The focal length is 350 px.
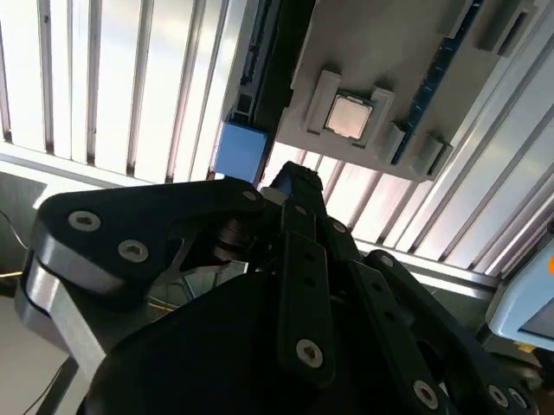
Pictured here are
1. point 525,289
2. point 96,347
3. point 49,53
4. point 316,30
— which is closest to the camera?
point 96,347

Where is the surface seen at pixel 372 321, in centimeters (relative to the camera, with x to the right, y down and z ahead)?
(2.3, 2.7, 8.1)

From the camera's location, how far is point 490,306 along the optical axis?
416 mm

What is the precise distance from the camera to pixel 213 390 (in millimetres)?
58

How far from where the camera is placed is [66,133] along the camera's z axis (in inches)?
13.03

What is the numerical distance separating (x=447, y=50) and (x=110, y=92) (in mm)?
286

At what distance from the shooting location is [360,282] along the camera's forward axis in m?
0.093

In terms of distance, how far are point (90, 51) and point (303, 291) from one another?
0.309 meters

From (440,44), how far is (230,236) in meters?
0.258

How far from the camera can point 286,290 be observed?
0.077 metres

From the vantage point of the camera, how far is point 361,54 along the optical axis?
0.276 meters

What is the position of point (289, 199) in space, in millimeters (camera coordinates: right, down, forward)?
(5, -2, 124)

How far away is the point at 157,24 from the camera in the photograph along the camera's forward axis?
0.913 feet

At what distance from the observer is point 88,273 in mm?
66

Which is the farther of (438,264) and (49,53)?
(438,264)

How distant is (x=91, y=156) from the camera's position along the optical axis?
346 mm

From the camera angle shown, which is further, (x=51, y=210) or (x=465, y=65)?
(x=465, y=65)

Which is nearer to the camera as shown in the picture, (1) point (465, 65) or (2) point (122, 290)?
(2) point (122, 290)

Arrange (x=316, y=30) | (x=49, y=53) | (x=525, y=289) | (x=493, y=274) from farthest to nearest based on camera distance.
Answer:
(x=493, y=274) > (x=525, y=289) > (x=49, y=53) > (x=316, y=30)

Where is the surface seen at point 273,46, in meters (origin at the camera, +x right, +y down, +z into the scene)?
(-0.001, -0.067, 0.143)

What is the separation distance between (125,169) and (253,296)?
311 millimetres

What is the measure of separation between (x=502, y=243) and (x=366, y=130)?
0.731 ft
